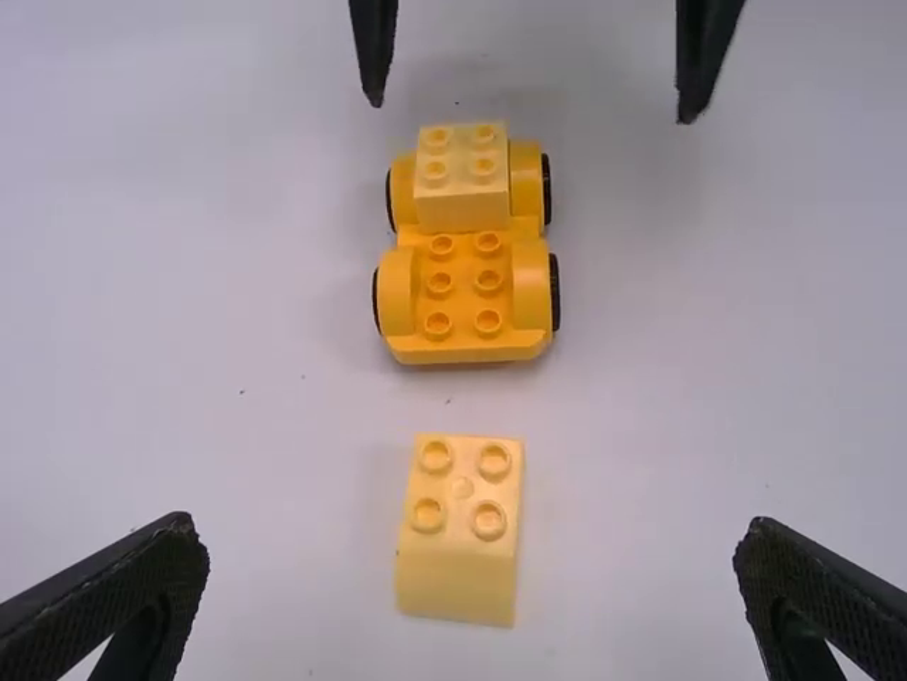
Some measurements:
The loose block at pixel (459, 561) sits 0.145m from the camera.
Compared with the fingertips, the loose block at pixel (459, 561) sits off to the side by 0.002m to the left.
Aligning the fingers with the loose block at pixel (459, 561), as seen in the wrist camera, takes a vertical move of 0.042m down.
